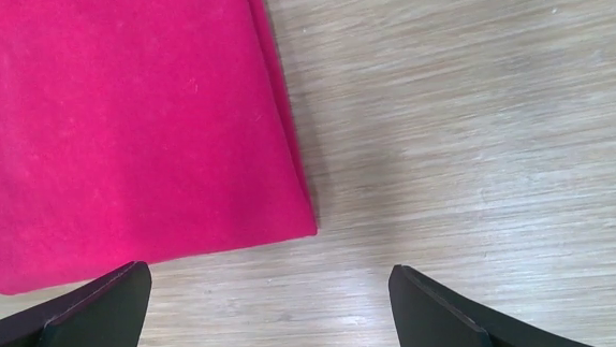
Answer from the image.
the red cloth at (112, 123) approach depth from the gripper tips (inches) = 4.7
required lateral move for the red cloth at (112, 123) = left
